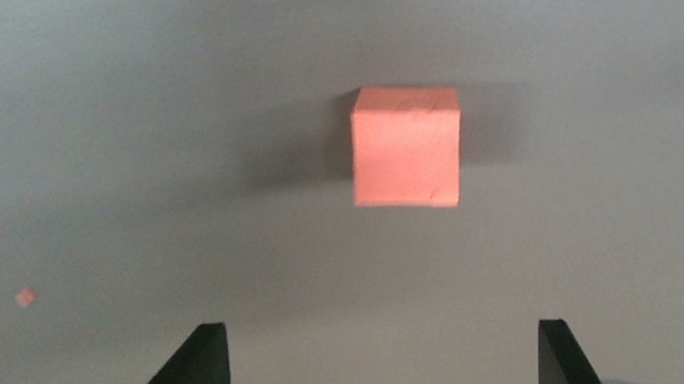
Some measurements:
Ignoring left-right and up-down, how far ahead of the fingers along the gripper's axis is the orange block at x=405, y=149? About 151 mm.
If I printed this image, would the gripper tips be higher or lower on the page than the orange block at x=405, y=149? Lower.
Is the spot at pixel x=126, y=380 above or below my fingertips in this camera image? Below.
